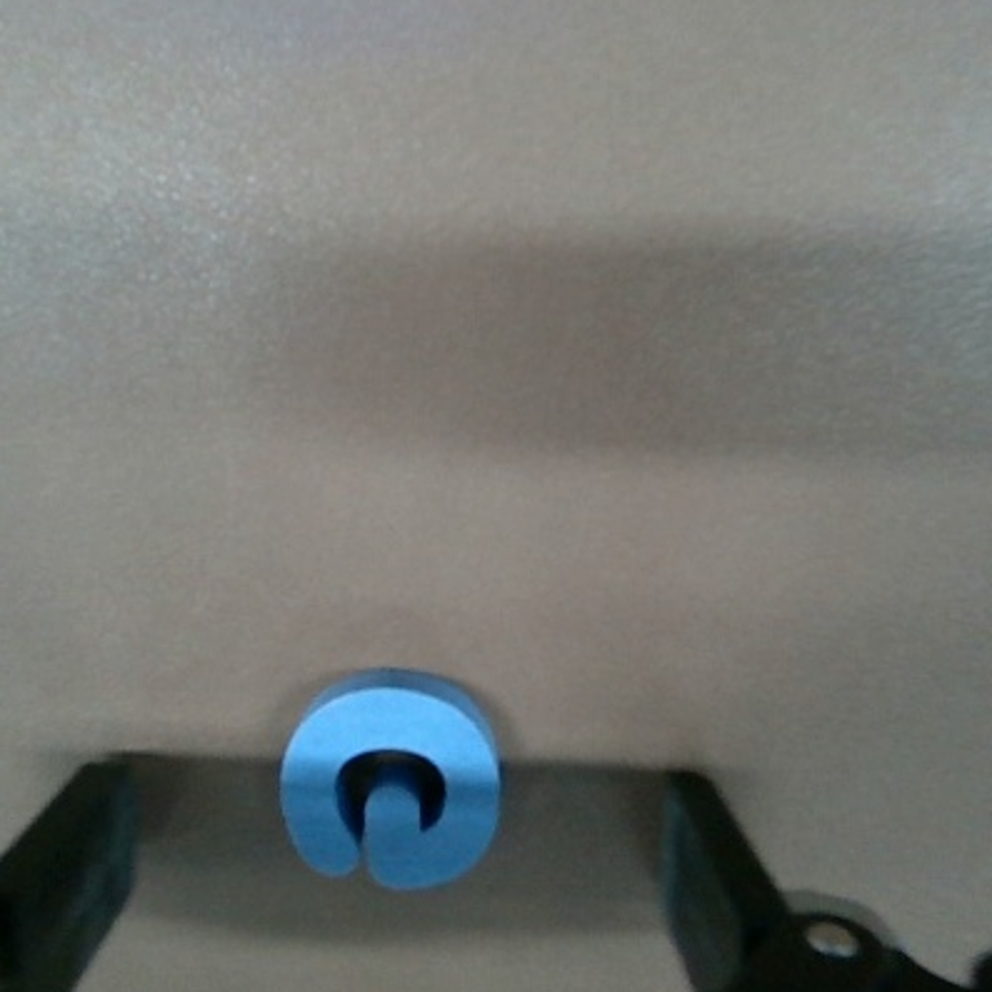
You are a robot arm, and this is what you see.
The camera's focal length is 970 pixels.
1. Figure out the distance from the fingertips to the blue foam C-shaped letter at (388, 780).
3 centimeters
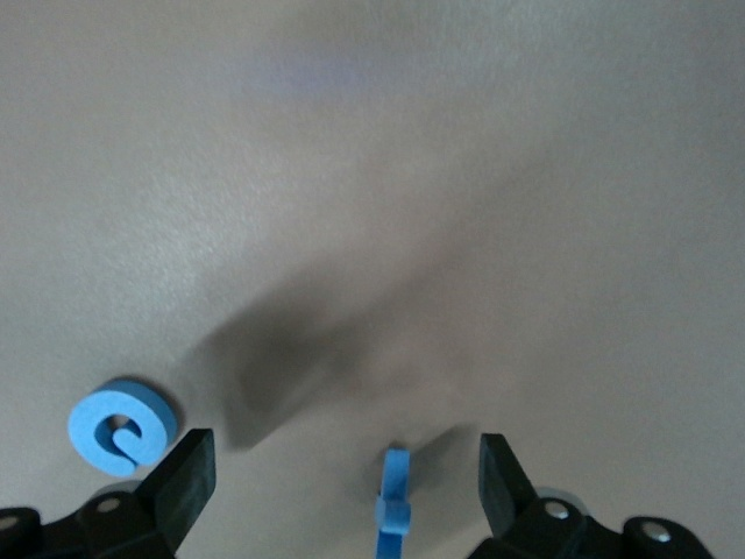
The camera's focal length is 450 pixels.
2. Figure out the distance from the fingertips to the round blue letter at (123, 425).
8 centimeters
